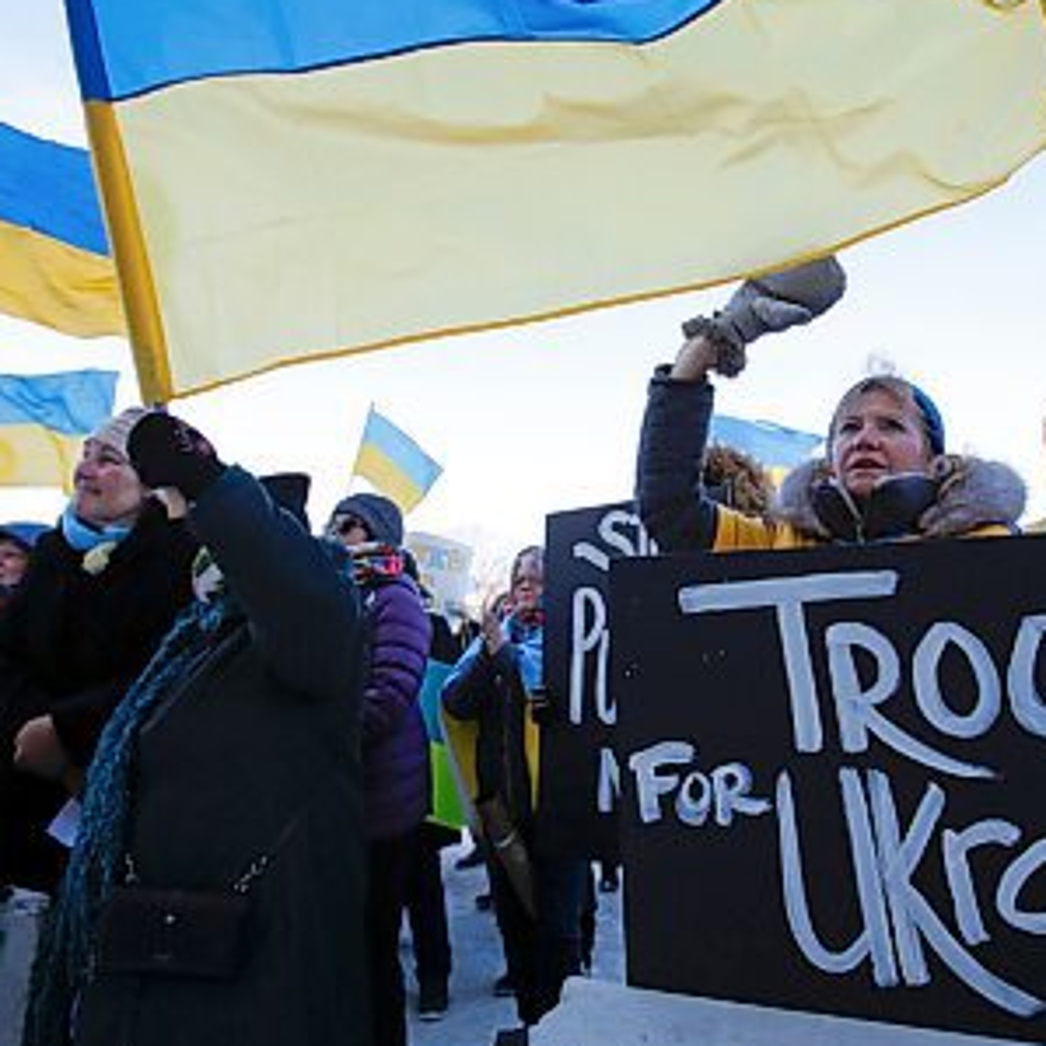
distance from the winter jacket near [799, 491] to the black protest sign near [1030, 799] is roughly 3.1 feet
Relative to the camera, the winter jacket near [799, 491] sits at a depth of 7.5 feet.
From the viewpoint of this photo, the white glove near [771, 309] is 6.6 feet away.
Along the camera's viewing axis, the woman wearing glasses near [75, 641] is 8.2 feet out.
The distance from the person holding sign near [512, 795] to the woman wearing glasses near [75, 641] is 5.0 feet.
The point at [946, 911] and the white glove near [771, 309] are 3.4 feet apart.
